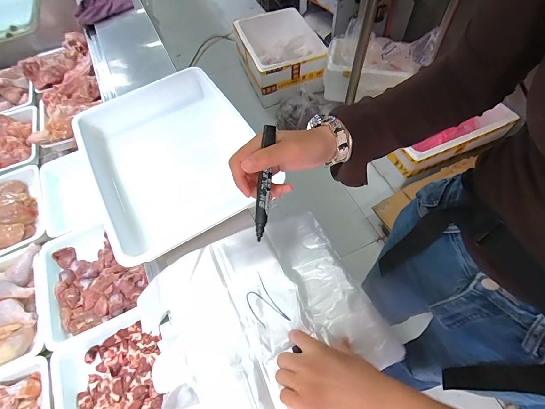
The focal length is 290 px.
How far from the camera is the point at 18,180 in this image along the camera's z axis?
93.0cm

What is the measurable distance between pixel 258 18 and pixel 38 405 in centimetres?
215.2

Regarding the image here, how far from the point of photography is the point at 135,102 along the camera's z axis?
0.651 metres

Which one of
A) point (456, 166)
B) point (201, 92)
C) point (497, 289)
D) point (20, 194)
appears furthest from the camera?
point (456, 166)

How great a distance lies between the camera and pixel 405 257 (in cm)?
46.2

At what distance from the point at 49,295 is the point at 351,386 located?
77.7 centimetres

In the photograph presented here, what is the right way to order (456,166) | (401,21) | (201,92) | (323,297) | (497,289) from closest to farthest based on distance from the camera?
(497,289) → (323,297) → (201,92) → (456,166) → (401,21)

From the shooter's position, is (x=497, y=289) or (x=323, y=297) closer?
(x=497, y=289)

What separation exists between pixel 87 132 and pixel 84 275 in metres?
0.384

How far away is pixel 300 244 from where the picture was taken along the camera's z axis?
0.505 m

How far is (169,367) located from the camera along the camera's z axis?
396 mm

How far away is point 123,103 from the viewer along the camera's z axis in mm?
641

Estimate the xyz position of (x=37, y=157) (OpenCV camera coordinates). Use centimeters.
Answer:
(-80.0, -16.0, 100.5)

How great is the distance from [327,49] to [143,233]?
1676 mm

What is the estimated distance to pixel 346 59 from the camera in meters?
1.598

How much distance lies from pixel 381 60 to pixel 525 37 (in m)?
1.569

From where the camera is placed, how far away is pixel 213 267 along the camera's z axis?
46.2cm

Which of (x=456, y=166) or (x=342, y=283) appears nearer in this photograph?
(x=342, y=283)

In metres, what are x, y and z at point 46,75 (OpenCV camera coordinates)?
(-0.856, -0.491, 1.118)

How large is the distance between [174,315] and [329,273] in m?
0.248

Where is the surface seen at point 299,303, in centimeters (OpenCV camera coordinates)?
(4.0, 14.6, 43.1)

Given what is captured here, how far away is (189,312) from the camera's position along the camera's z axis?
44.4cm

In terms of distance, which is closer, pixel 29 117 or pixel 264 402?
pixel 264 402
